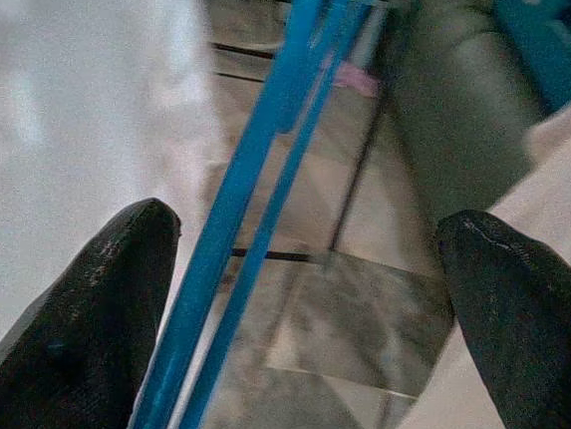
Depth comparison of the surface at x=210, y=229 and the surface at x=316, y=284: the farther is the surface at x=316, y=284.
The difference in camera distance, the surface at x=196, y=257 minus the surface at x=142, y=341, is 3 centimeters.
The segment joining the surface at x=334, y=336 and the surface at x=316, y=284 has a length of 11 centimeters.
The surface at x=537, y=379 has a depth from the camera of 7 centimeters.
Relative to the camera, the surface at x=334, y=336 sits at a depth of 82 centimeters.
